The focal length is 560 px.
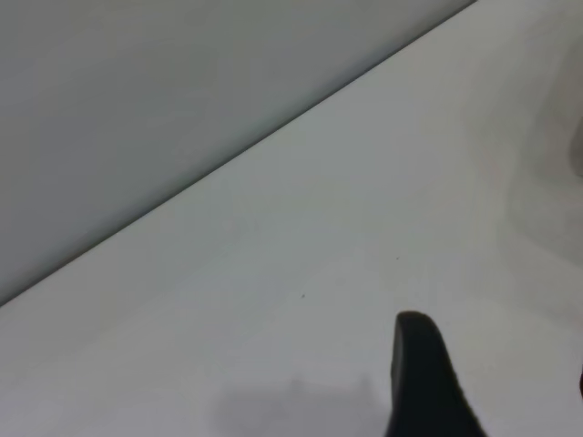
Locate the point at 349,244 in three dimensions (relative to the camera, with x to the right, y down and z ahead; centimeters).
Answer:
(3.9, 1.4, 41.6)

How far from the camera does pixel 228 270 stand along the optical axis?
0.42 m

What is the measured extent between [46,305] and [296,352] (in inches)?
7.43

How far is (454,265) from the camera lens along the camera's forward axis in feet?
1.33

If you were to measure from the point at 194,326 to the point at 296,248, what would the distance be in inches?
3.66

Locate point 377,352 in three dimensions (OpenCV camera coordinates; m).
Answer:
(0.055, 0.087, 0.382)

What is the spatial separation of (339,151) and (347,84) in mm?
90

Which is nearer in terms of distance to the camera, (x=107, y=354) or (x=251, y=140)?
(x=107, y=354)

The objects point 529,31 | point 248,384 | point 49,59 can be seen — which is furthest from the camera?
point 529,31

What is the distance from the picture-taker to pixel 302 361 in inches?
15.11

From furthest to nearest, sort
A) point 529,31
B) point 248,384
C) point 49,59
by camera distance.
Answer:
point 529,31 > point 248,384 > point 49,59

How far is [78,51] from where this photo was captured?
0.33m

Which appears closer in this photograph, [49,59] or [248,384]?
[49,59]

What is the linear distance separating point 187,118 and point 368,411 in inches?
9.72

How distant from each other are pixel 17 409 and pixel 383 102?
357 millimetres

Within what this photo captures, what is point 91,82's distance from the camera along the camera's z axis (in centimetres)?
34.7

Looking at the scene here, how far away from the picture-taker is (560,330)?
0.38m

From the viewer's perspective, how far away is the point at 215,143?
0.46 m

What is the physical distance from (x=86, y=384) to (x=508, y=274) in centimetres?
30.5

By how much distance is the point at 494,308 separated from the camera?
15.36 inches

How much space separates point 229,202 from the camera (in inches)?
17.36

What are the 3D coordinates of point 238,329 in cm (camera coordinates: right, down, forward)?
(-4.2, 7.4, 39.6)
